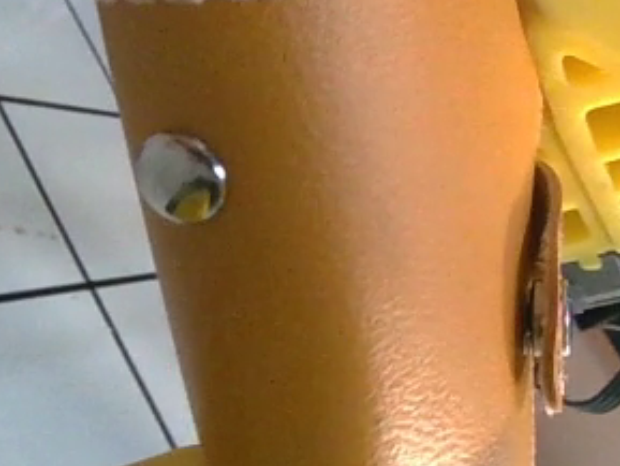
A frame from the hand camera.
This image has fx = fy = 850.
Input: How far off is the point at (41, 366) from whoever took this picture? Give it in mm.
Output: Approximately 344mm.
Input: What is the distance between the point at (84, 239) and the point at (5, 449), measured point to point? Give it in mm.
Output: It's about 120mm.
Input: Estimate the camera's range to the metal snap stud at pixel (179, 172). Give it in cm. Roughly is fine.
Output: Roughly 7cm from the viewpoint.
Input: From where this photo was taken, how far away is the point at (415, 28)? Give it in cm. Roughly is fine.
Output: Roughly 6cm from the viewpoint.
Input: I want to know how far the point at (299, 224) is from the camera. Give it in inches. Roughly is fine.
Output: It's about 3in away.
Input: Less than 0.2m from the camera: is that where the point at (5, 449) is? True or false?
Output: false
